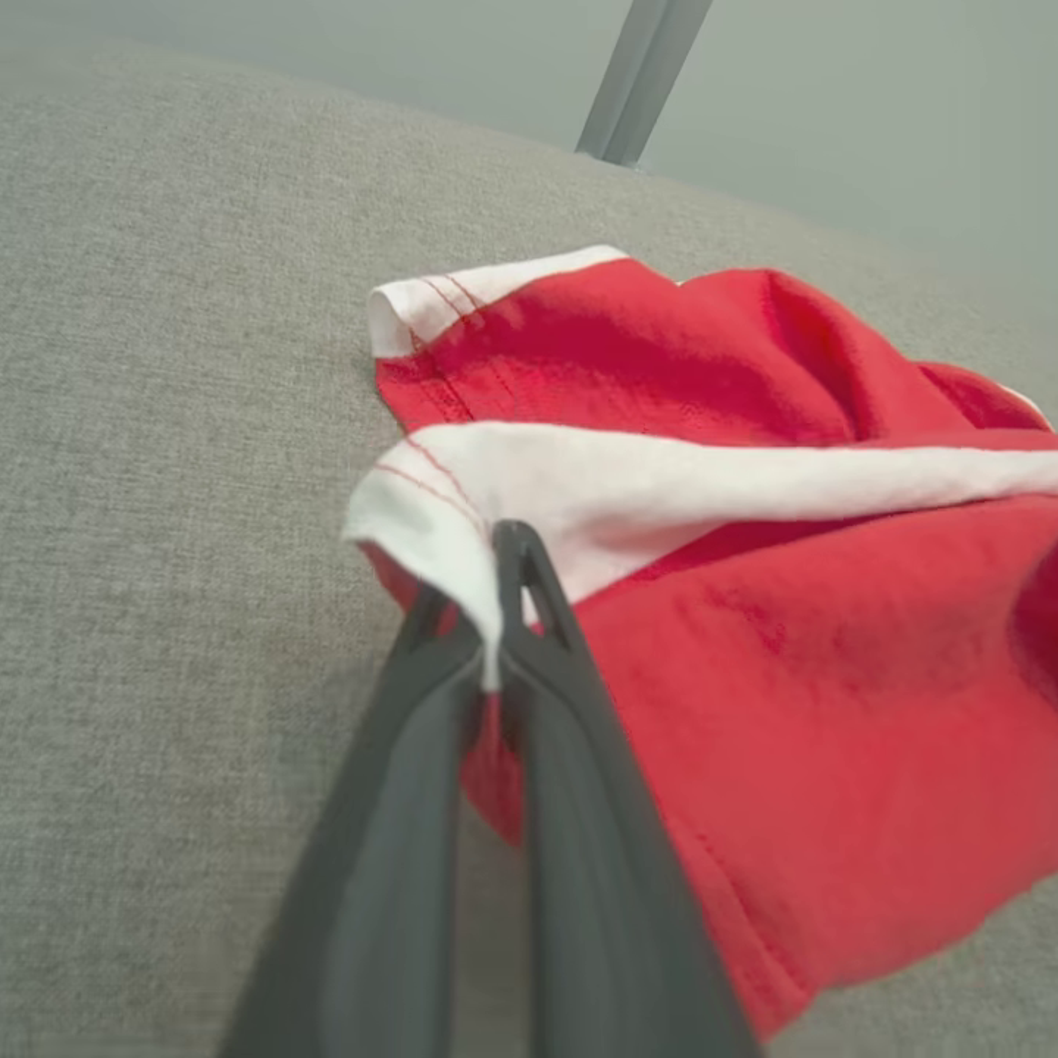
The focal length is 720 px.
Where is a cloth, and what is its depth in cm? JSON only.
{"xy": [947, 614], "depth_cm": 15.0}
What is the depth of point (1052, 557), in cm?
15.9
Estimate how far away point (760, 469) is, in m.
0.153
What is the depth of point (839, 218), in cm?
76.0
